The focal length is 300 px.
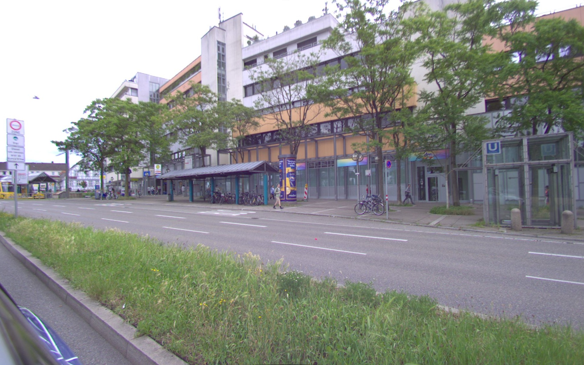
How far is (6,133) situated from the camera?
11.8 meters

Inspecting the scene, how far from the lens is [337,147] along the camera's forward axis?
32264 millimetres

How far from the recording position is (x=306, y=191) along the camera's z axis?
1167 inches

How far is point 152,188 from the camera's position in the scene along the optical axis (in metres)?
52.0

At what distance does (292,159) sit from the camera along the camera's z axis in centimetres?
2532

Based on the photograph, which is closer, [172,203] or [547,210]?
[547,210]

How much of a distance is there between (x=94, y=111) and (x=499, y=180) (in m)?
43.3

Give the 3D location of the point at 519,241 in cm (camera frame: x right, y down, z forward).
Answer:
(730, 183, 954)

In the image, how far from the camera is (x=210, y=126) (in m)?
37.5

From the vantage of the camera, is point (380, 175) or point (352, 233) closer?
point (352, 233)

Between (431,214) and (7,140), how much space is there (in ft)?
66.7

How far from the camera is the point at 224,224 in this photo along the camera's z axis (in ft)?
45.8

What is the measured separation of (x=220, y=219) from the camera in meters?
16.8

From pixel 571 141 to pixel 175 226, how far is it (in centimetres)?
1559

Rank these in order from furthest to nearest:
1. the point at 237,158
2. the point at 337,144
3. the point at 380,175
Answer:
the point at 237,158 → the point at 337,144 → the point at 380,175

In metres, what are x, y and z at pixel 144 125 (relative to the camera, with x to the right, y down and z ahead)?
(-17.72, -6.76, 37.68)

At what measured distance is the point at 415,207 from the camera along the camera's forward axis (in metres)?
22.2

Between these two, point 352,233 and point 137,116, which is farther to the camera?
point 137,116

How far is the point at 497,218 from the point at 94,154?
42008 millimetres

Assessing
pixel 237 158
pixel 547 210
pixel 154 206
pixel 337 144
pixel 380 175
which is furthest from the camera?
pixel 237 158

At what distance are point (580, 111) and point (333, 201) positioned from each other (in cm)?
1933

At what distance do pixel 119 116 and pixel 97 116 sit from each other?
4424 millimetres

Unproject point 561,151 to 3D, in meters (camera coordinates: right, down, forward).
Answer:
(11.93, -1.27, 13.21)
